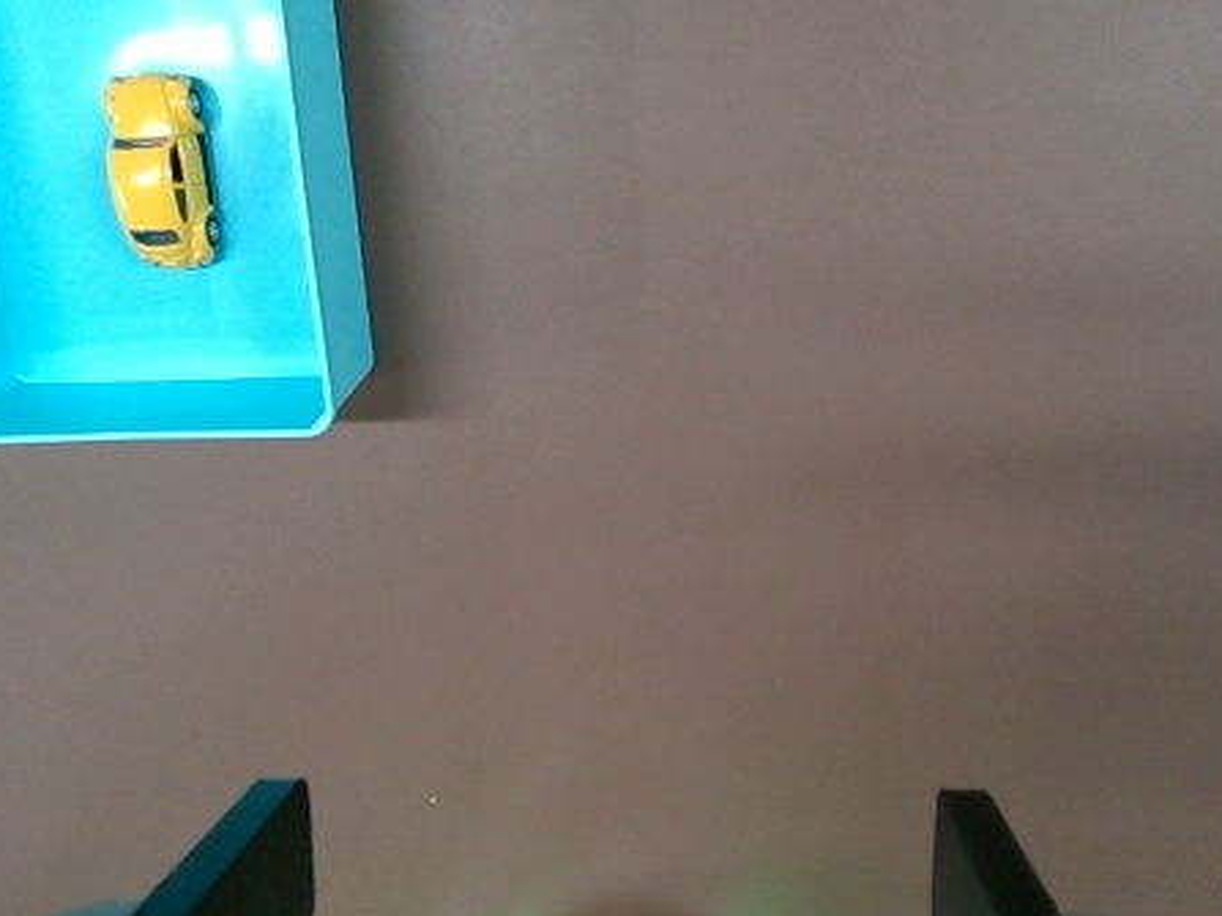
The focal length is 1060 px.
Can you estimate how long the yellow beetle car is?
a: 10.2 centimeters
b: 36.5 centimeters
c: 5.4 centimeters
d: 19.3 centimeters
a

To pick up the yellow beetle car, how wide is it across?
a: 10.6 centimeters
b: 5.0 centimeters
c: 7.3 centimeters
b

